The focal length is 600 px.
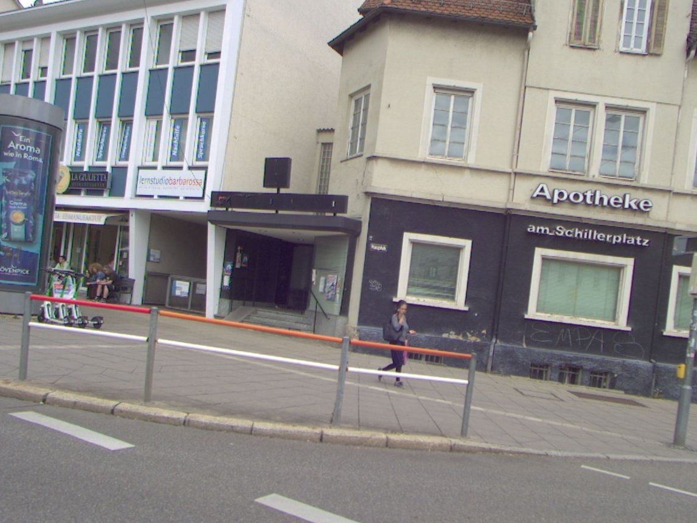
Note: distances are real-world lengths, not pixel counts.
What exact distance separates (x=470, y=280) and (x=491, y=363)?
2.18 m

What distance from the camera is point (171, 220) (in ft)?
71.9

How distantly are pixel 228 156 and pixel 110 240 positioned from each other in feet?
29.2

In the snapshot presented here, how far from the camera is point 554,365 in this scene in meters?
15.3

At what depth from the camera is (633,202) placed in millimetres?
15307

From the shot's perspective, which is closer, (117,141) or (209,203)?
(209,203)

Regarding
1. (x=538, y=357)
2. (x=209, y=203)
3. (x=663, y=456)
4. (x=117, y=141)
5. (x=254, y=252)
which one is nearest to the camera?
(x=663, y=456)

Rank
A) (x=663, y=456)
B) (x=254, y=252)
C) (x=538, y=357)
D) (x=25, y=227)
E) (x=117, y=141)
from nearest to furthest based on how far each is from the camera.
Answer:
1. (x=663, y=456)
2. (x=25, y=227)
3. (x=538, y=357)
4. (x=254, y=252)
5. (x=117, y=141)

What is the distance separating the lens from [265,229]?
17.9 metres

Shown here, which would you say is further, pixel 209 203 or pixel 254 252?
pixel 254 252

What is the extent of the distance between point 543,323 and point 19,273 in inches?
504

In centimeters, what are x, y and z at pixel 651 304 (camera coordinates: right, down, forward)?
(794, 109, 1531)

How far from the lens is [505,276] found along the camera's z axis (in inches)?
614

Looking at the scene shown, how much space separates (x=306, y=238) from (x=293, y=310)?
8.46ft

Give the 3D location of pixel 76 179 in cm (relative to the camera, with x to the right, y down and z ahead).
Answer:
(-962, -277, 2182)

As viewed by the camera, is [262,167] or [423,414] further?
[262,167]

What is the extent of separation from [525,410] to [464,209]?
676 centimetres

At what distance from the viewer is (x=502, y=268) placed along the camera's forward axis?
1563cm

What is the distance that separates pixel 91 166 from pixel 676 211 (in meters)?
18.9

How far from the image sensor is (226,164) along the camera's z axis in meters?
19.0

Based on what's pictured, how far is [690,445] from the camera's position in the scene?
29.1 feet

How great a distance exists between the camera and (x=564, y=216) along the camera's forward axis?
1546 centimetres

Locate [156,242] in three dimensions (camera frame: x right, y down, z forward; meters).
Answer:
(-6.72, -0.60, 21.37)
